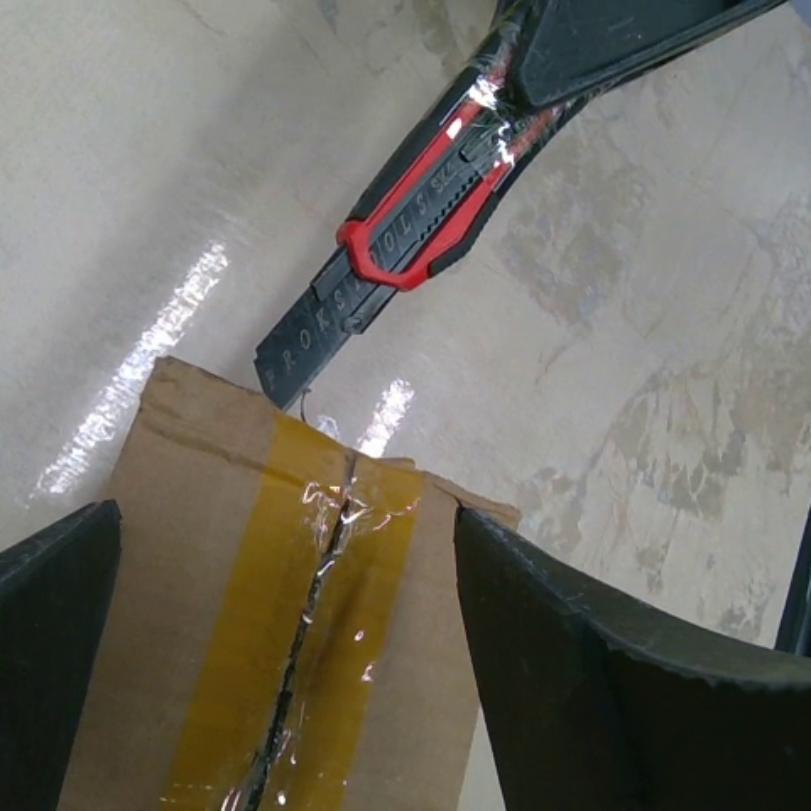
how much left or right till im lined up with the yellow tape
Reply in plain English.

0.2 cm to the right to line up with the yellow tape.

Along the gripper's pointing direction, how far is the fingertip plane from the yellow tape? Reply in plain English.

About 1.1 cm along the axis.

